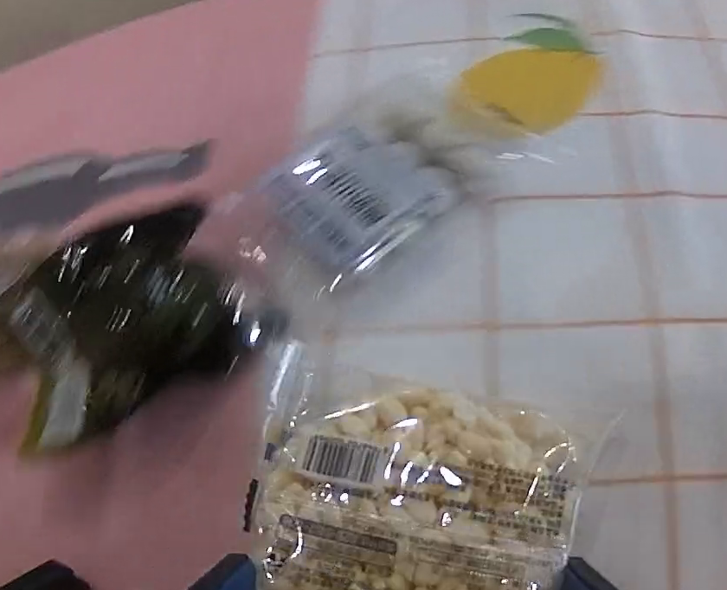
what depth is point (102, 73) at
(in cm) 31 cm
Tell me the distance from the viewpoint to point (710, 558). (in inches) 6 in
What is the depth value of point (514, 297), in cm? 19 cm
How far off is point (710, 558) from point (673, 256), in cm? 9 cm
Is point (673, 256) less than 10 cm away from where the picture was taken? no
